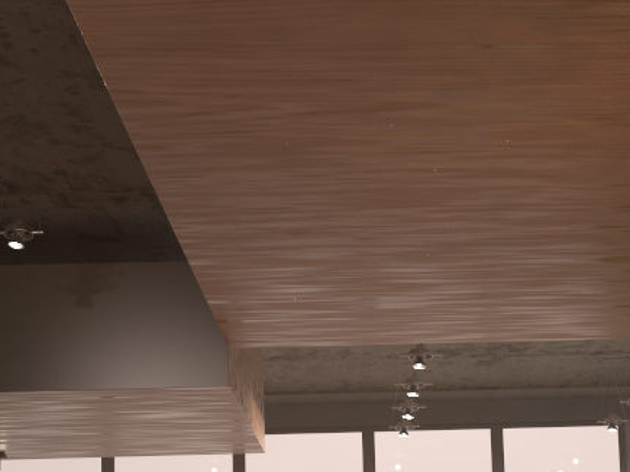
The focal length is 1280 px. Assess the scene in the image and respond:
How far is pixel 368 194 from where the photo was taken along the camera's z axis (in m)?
3.81

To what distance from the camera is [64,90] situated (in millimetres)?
4609

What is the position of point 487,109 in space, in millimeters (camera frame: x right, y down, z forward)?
(425, -306, 3224)

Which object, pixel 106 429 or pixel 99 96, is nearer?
pixel 99 96

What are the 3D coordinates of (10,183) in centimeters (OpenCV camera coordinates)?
(-124, -20, 547)

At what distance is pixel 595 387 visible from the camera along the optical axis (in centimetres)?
1005

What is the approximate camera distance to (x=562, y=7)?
2.73 m

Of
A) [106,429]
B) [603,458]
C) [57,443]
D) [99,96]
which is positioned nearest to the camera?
[99,96]

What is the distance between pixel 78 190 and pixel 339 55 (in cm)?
283

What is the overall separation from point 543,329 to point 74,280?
2087 mm

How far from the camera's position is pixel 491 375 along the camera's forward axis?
952 cm

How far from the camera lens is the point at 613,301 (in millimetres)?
5037

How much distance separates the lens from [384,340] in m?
5.63

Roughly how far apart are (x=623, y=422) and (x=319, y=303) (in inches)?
222

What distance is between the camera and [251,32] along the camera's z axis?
9.31 feet

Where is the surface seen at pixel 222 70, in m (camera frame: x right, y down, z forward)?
(-0.20, -0.36, 3.01)

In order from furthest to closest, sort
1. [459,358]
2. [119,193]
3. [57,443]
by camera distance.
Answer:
[459,358], [57,443], [119,193]

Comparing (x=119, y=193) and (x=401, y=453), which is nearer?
(x=119, y=193)

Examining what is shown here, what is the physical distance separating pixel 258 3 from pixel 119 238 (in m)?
3.60

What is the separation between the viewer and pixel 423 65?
9.81ft

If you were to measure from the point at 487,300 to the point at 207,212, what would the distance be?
4.82 ft

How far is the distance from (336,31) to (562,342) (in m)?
5.97

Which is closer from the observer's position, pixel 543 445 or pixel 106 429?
pixel 106 429
